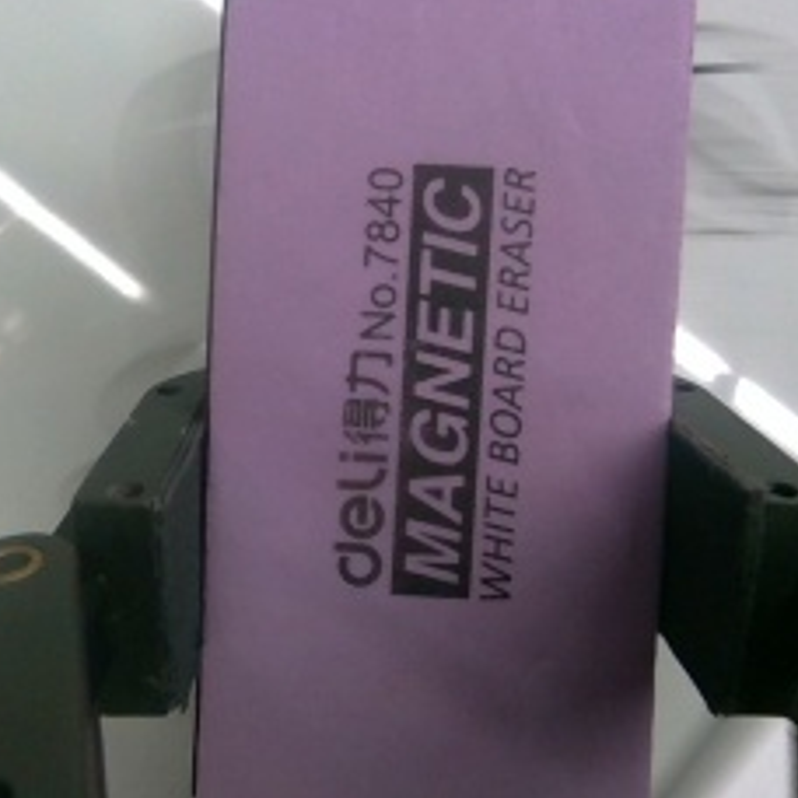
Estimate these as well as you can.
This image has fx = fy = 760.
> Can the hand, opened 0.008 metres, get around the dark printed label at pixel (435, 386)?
nope
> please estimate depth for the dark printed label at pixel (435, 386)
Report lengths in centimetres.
8.4 centimetres, roughly.
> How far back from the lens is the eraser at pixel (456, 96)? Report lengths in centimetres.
8.2 centimetres.
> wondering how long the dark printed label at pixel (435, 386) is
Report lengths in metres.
0.048 metres.
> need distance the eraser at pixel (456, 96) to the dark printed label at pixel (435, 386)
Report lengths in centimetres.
roughly 3.1 centimetres
